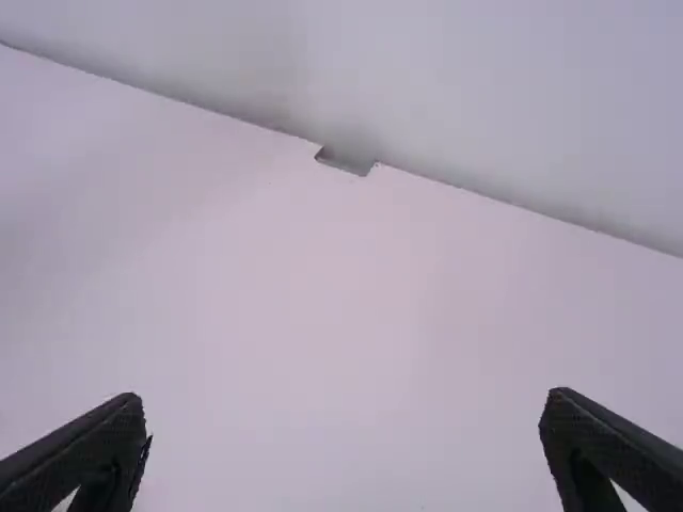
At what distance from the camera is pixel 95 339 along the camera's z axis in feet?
1.032

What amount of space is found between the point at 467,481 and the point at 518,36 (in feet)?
1.148

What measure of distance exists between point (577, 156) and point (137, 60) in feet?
1.822

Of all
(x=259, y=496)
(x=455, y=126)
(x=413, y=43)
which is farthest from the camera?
(x=455, y=126)

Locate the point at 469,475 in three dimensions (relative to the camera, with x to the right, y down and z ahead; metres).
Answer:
(0.081, 0.137, 0.265)

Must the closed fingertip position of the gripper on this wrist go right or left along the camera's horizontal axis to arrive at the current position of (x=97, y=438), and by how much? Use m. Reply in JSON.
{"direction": "left", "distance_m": 0.046}

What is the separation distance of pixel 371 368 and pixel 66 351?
0.226 metres

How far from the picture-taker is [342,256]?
1.249 feet

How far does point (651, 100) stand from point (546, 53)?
0.306 feet

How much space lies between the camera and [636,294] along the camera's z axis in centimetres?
36.9

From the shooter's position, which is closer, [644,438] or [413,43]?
[644,438]

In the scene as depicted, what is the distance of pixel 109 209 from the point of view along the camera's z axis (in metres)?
0.405

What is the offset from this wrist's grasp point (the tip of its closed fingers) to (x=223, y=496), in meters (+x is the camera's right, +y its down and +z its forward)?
(-0.073, 0.108, 0.156)

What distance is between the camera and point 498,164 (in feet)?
1.444

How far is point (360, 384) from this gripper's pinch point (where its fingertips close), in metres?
0.214

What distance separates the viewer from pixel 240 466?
0.861 feet

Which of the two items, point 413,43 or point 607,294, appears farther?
point 413,43

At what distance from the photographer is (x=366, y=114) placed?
1.535ft

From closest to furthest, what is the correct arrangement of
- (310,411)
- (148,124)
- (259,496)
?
1. (259,496)
2. (310,411)
3. (148,124)

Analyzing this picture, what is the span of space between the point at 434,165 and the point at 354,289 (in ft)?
0.660

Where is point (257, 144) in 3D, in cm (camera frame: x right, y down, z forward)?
(-9.9, -13.6, 48.8)

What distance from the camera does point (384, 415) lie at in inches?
11.34

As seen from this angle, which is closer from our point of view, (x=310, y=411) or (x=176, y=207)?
(x=310, y=411)

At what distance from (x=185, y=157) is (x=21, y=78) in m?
0.303

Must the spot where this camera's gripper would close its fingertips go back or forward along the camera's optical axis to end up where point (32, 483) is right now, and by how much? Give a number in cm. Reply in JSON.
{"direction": "back", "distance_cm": 3.3}

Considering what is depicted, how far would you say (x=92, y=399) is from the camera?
11.23 inches

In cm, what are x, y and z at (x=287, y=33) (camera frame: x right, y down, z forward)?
(-5.9, -24.2, 44.2)
